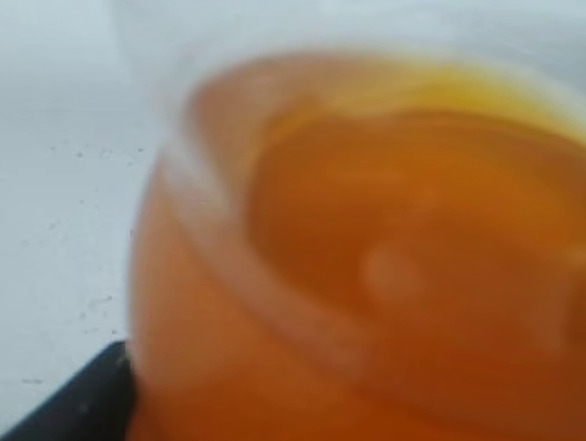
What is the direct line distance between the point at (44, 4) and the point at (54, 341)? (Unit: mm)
152 millimeters
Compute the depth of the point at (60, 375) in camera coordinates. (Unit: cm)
15.3 centimeters
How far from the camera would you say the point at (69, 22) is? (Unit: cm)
26.5 centimeters
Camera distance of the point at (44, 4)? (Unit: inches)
10.8 inches
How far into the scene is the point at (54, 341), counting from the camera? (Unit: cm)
16.0 centimeters
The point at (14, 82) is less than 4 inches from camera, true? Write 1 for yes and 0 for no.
0
